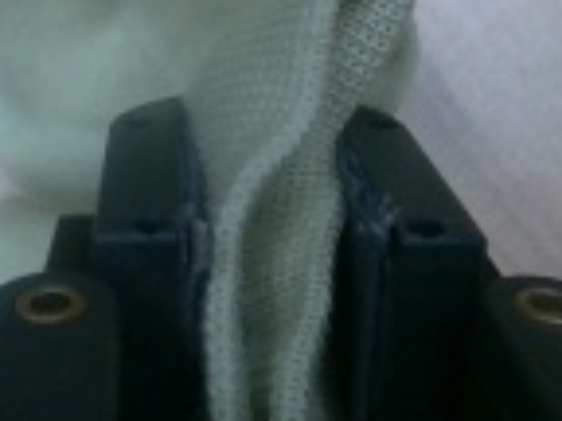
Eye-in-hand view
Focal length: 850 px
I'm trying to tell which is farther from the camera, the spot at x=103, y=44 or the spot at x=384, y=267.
spot at x=103, y=44
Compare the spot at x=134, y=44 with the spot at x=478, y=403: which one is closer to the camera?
spot at x=478, y=403
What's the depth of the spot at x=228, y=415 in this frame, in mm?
80
